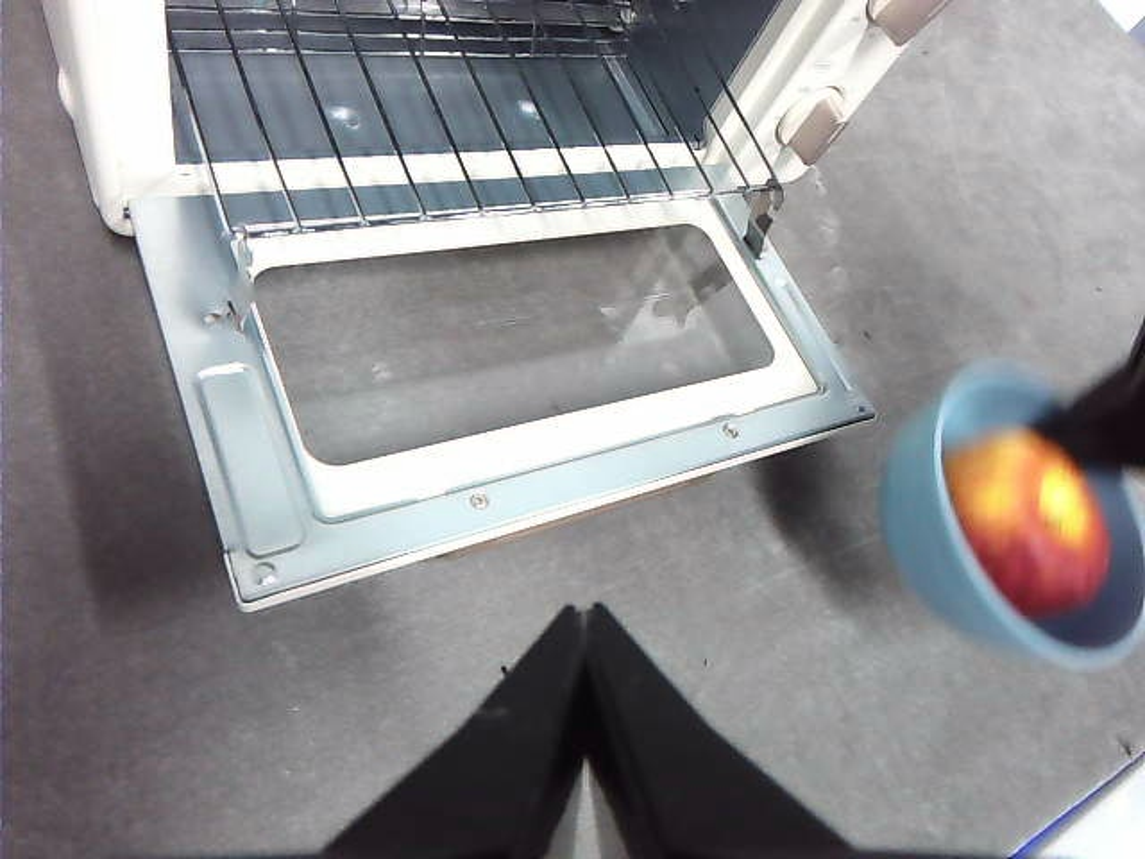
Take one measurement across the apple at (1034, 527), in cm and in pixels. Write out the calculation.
Physical size ≈ 7.7 cm
Opposite edges: (997, 434), (1067, 609)
Size in pixels = √((1067 − 997)² + (609 − 434)²) = 188 px
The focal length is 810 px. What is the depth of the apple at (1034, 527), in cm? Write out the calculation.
Distance = focal length × physical size ÷ size in pixels = 810 × 7.7 ÷ 188 = 33.2 cm
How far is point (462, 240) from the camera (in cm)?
35.6
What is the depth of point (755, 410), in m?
0.370
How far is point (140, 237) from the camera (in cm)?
30.2
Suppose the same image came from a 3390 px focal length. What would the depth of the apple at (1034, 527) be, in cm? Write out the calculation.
Distance = focal length × physical size ÷ size in pixels = 3390 × 7.7 ÷ 188 = 138.8 cm
